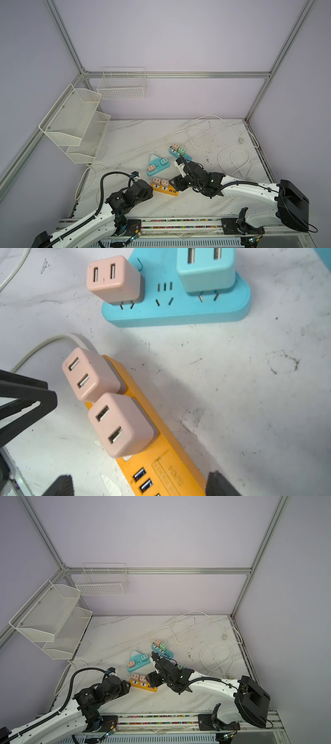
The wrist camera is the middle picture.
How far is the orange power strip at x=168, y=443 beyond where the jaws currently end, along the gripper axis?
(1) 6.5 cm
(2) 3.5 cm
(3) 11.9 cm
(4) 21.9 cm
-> 1
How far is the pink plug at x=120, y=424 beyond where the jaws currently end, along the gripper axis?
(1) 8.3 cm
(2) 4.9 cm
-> 2
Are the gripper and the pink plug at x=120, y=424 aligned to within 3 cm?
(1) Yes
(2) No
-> 1
